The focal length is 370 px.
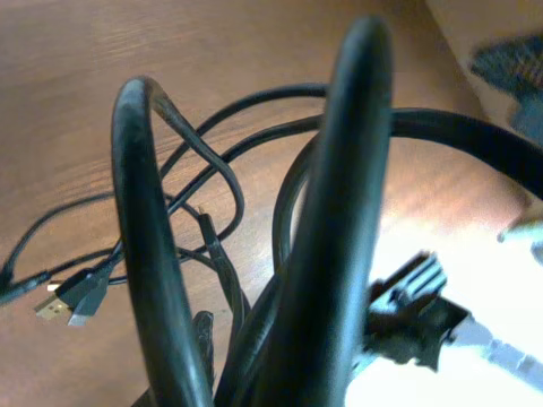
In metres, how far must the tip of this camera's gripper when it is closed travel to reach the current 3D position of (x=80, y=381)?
0.404

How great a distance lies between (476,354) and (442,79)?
611mm

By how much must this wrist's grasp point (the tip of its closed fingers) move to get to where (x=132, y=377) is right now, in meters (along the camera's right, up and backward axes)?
(-0.156, -0.174, -0.329)

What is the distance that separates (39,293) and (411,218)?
0.601 m

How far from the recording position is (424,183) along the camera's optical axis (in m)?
0.727

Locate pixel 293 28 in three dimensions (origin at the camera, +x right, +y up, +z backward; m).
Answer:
(0.038, 0.312, -0.662)

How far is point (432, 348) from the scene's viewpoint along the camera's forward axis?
0.438 m

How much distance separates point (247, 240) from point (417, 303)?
0.236 m

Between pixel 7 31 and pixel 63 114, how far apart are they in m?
0.130

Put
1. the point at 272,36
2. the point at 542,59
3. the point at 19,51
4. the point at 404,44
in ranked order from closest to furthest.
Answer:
1. the point at 542,59
2. the point at 19,51
3. the point at 272,36
4. the point at 404,44

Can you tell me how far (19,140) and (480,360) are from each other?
1.901ft

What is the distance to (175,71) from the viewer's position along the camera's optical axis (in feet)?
1.761

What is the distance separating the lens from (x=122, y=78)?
0.496 metres

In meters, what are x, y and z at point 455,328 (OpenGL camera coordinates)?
(0.207, -0.142, -0.435)

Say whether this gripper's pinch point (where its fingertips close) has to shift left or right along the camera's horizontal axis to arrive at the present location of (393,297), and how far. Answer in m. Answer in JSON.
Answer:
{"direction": "right", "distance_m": 0.202}

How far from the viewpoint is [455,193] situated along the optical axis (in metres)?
0.761

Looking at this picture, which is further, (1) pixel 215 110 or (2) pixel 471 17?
(2) pixel 471 17

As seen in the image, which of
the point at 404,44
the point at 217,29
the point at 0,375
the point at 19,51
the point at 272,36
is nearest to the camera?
the point at 0,375

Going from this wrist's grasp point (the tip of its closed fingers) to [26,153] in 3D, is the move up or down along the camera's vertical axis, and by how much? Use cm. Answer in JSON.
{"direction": "up", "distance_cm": 9.6}

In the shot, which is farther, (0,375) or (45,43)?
(45,43)

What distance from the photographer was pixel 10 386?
1.199 ft

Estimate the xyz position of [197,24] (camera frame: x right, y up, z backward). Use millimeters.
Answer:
(-118, 284, -572)

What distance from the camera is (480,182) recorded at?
804mm

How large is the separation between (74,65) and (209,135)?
0.206m

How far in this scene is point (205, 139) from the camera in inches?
20.98

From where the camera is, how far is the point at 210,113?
1.799 feet

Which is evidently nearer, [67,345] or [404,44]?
[67,345]
